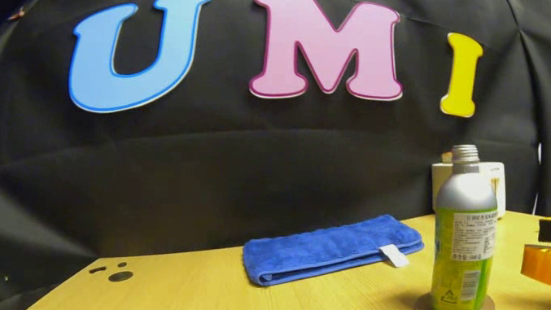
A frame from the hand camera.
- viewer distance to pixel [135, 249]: 20.6 inches.
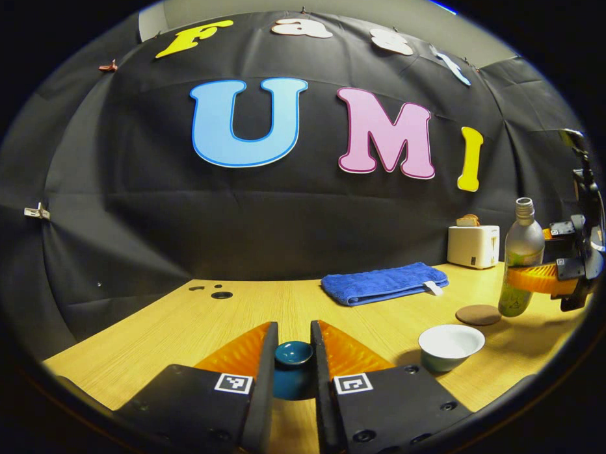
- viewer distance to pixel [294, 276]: 24.4 inches.
